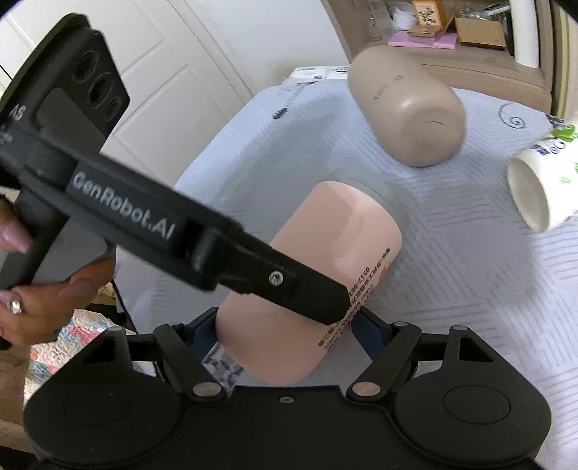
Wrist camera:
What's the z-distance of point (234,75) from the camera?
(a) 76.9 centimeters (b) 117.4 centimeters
b
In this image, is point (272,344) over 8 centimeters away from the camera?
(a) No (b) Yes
b
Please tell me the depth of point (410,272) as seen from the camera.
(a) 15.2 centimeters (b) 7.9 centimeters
a
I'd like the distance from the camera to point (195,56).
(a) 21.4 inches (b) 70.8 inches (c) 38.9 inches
c
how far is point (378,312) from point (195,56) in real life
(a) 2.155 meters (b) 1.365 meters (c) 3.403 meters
b
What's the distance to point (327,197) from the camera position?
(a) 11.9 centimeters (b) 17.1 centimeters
a
